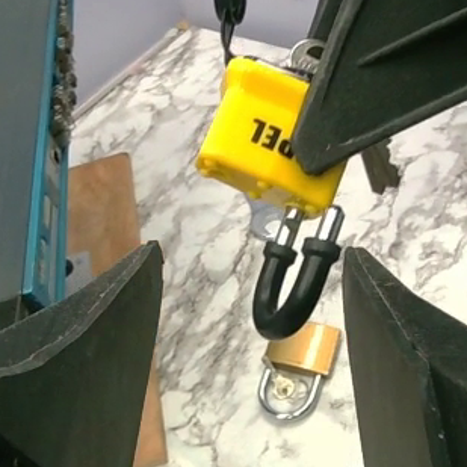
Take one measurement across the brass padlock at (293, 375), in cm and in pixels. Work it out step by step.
Real span ≈ 9.6 cm
Opposite edges: (279, 419), (311, 322)
Apparent span = √((311 − 279)² + (419 − 322)²) = 102 px
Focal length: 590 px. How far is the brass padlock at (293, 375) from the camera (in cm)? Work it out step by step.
Depth = focal length × real span / apparent span = 590 × 9.6 / 102 = 55.5 cm
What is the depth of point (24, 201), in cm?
33.3
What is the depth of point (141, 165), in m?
0.822
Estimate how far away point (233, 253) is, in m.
0.688
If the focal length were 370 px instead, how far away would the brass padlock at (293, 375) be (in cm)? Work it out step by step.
Depth = focal length × real span / apparent span = 370 × 9.6 / 102 = 34.8 cm
